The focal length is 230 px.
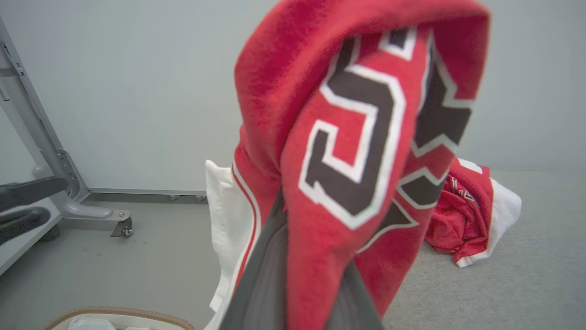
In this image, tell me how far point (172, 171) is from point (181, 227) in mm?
190

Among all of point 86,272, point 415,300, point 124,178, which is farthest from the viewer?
point 124,178

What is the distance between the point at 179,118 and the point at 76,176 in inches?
18.07

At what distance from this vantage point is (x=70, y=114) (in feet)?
2.103

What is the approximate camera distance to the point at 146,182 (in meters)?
0.770

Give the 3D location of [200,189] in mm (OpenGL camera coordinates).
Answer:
(-324, -89, -786)

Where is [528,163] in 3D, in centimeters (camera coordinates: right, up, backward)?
(79.5, 0.2, -72.6)

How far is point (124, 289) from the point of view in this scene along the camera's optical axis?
567mm

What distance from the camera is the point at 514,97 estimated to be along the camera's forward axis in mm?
616

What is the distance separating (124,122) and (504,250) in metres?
0.889

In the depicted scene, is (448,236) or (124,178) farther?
(124,178)

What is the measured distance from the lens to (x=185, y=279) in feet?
1.959

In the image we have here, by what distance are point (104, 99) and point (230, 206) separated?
2.305 feet

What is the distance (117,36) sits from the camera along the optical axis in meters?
0.540

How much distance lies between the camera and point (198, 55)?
0.568 meters

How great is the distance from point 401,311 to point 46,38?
93.3cm

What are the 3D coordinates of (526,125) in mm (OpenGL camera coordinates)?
(715, 118, -657)

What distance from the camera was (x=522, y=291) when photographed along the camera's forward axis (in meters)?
0.222

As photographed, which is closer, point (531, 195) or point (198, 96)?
point (531, 195)

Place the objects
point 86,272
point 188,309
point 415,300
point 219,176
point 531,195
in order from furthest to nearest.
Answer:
point 86,272 → point 188,309 → point 531,195 → point 415,300 → point 219,176

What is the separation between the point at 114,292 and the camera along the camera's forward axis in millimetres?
561

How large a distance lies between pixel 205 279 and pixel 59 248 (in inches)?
19.51

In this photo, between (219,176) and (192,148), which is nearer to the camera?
(219,176)
